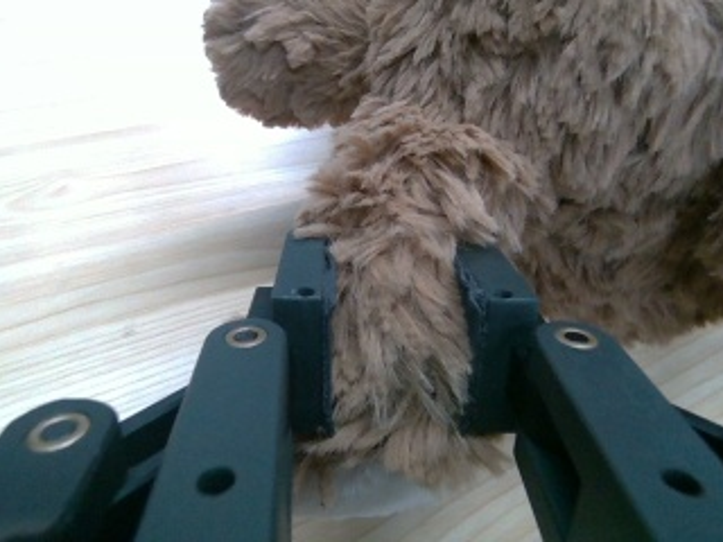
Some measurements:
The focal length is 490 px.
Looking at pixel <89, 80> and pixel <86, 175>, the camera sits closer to pixel <86, 175>.
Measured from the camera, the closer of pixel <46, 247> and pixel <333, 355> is pixel <333, 355>.
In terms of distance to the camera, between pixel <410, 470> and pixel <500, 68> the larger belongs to pixel <500, 68>.
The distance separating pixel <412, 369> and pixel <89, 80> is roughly 11.8 inches.
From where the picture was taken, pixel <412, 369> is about 3.3 inches away.
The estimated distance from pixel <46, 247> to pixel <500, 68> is 8.3 inches.
